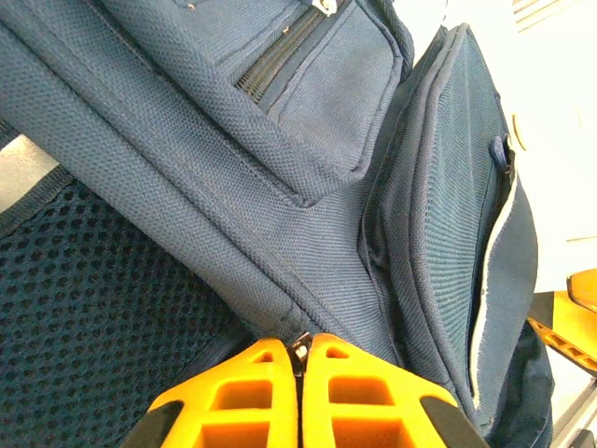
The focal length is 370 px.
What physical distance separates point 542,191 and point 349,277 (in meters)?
0.61

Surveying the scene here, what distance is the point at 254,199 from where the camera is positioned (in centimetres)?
9.8

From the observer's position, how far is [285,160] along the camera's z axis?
9.9 centimetres

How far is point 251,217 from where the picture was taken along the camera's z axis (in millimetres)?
97

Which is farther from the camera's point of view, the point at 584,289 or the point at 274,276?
the point at 584,289

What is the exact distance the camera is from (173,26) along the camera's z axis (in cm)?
8.2

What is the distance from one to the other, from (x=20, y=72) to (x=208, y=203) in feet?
0.15

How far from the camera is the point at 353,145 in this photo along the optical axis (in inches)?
5.03

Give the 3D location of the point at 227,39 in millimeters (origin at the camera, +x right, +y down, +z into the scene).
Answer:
(-20, -54, 108)

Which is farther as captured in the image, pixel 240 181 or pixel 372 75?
pixel 372 75

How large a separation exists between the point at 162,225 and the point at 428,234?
95 millimetres

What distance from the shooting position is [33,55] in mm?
72

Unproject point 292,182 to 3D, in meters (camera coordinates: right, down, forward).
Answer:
(-0.001, -0.011, 0.102)

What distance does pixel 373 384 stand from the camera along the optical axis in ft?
0.23

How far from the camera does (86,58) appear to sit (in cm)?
7.6

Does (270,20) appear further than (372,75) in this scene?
No

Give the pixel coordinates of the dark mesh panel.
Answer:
[83,299]

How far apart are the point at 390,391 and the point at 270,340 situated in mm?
33
